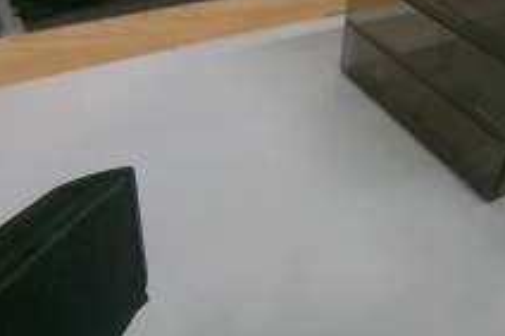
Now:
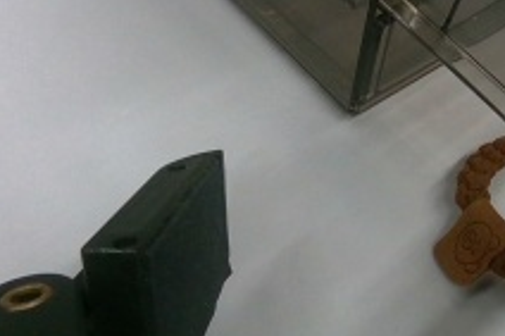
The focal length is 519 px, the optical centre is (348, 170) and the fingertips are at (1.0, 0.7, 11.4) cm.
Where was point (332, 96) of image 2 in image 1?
[477, 190]
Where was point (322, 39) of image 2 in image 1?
[471, 157]
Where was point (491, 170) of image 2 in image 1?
out of view
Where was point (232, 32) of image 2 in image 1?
[411, 152]
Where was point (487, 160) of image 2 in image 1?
out of view
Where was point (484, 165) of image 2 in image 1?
out of view
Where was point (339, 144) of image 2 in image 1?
[480, 216]
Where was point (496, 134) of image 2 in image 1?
out of view
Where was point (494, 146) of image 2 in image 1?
out of view
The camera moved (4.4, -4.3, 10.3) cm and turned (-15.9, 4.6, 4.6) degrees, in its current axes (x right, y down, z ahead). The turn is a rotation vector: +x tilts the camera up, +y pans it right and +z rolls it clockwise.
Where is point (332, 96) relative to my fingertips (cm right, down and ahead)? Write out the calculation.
In image 1: (477, 190)
Lens distortion: small
Without the rotation = (477, 190) rotated by (15.9, -4.6, -4.6) degrees = (432, 35)
Parallax in x = 432 - 332 = 100 px
Pixels from centre = 432 - 348 = 84 px
Depth = (focal length * move right - pixels from centre * move ahead) / parallax = (519 * 4.4 - 84 * 10.3) / 100 = (2283.6 - 865.2) / 100 = 1418.4 / 100 = 14.2 cm
Right of the camera = (x - centre x) * depth / focal length = (332 - 348) * 14.2 / 519 = -0.4 cm
Down from the camera = (y - centre y) * depth / focal length = (96 - 170) * 14.2 / 519 = -2.0 cm
From the fingertips = (right, down, depth) - fingertips = (-0.4, -2.0, 14.2) - (1.0, 0.7, 11.4) = (-1.4, -2.7, 2.8) cm
Is that point where the fingertips would close? no
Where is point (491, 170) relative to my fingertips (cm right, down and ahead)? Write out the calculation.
In image 1: out of view, so can't triangulate
Estimated depth: about 12.9 cm
Right of the camera = (x - centre x) * depth / focal length = (491 - 348) * 12.9 / 519 = 3.6 cm
Down from the camera = (y - centre y) * depth / focal length = (170 - 170) * 12.9 / 519 = 0.0 cm
From the fingertips = (right, down, depth) - fingertips = (3.6, 0.0, 12.9) - (1.0, 0.7, 11.4) = (2.6, -0.7, 1.5) cm
Is that point where the fingertips would close? no
